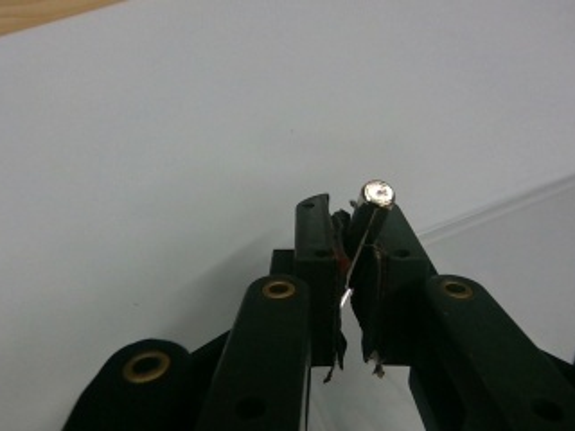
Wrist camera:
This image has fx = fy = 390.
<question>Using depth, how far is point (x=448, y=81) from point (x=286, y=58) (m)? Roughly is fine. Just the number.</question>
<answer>0.09</answer>
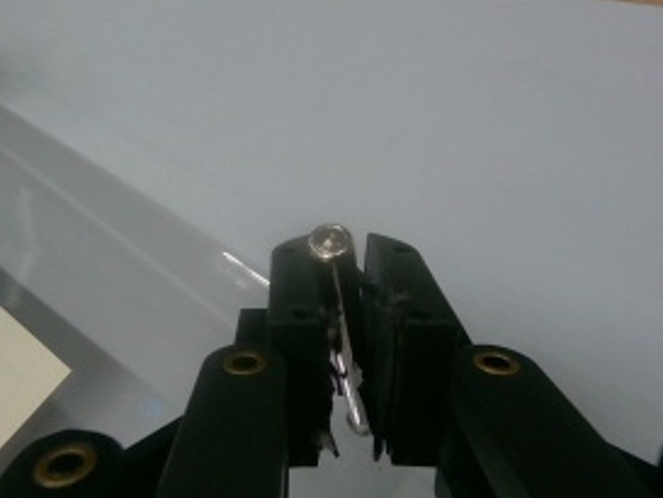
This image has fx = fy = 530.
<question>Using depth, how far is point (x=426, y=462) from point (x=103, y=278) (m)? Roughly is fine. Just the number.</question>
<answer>0.16</answer>
